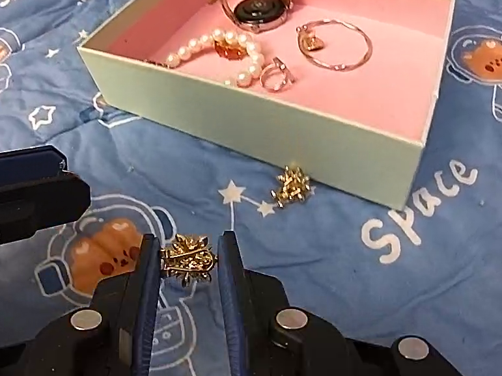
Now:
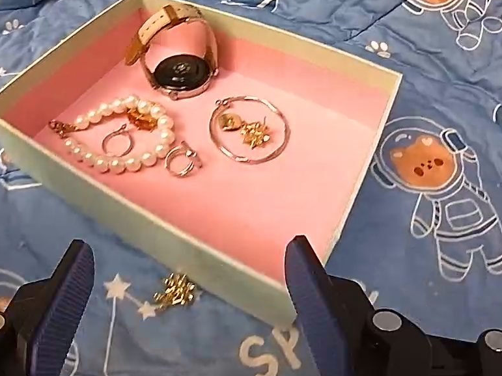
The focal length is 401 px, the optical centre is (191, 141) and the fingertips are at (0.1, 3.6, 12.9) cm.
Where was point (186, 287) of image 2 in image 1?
[301, 180]
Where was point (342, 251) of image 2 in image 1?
[438, 137]
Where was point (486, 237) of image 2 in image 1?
out of view
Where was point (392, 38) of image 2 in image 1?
out of view
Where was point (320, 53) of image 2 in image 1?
out of view
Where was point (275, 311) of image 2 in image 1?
[391, 189]
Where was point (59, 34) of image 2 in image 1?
out of view
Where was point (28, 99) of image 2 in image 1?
[121, 42]
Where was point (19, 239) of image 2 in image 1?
[127, 166]
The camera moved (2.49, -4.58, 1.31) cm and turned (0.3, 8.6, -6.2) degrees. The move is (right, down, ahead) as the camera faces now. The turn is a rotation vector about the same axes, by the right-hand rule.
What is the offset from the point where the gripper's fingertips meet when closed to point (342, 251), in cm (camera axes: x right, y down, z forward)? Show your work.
In image 1: (438, 137)
Lens distortion: too large to triangulate
Depth by eye ≈ 19.2 cm
Right of the camera ≈ 7.9 cm
Down from the camera ≈ 5.7 cm
From the fingertips = (right, down, depth) - fingertips = (7.9, 5.7, 19.2) - (0.1, 3.6, 12.9) = (7.8, 2.1, 6.3) cm
Between the fingers? no
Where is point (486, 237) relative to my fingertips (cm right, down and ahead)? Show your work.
In image 1: out of view, so can't triangulate
Depth by eye ≈ 18.2 cm
Right of the camera ≈ 17.2 cm
Down from the camera ≈ 5.6 cm
From the fingertips = (right, down, depth) - fingertips = (17.2, 5.6, 18.2) - (0.1, 3.6, 12.9) = (17.1, 2.0, 5.3) cm
Between the fingers? no
